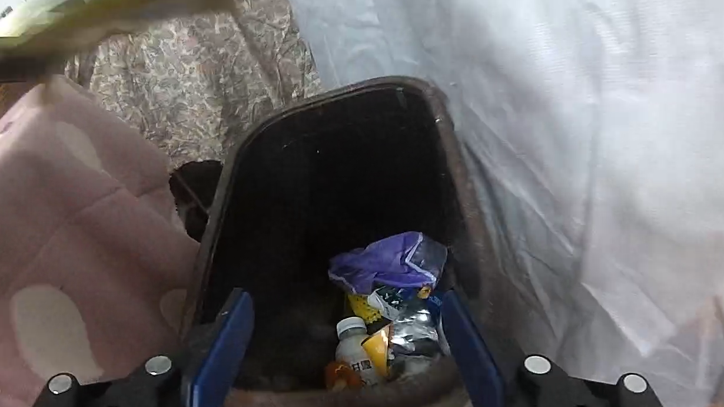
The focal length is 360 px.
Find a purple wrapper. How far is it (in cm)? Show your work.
Position in the image: (388, 261)
Edge pixels: (386, 238), (390, 287)
Span in pixels = √((390 - 386)² + (287 - 238)²) = 49 px
True span ≈ 6.0 cm
Depth = focal length × true span / span in pixels = 360 × 6.0 / 49 = 44.1 cm
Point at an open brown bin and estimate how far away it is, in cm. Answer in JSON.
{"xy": [439, 125], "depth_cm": 27.2}
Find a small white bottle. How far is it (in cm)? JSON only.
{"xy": [355, 348], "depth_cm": 42.5}
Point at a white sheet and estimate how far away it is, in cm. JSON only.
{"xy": [582, 56], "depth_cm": 11.9}
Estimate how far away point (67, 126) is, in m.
0.215
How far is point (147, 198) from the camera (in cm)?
33.2
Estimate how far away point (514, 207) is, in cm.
22.0
